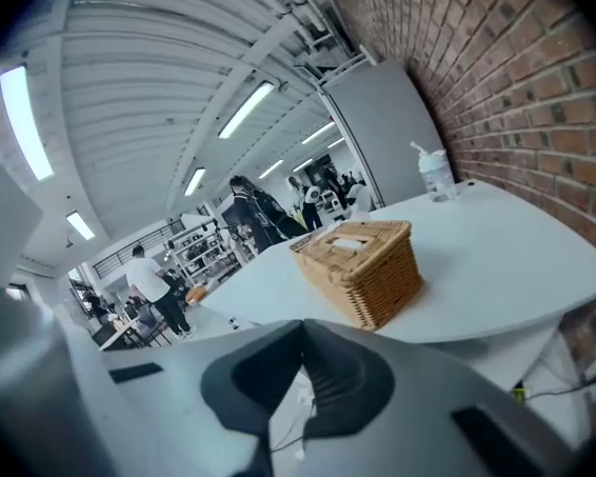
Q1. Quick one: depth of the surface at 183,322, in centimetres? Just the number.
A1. 208.4

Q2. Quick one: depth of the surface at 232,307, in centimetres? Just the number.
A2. 51.2

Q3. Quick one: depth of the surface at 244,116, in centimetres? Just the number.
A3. 205.6

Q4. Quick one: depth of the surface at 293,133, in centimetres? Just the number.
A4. 406.0

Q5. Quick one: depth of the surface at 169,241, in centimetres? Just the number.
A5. 364.9

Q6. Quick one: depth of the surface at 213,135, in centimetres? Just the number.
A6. 258.9

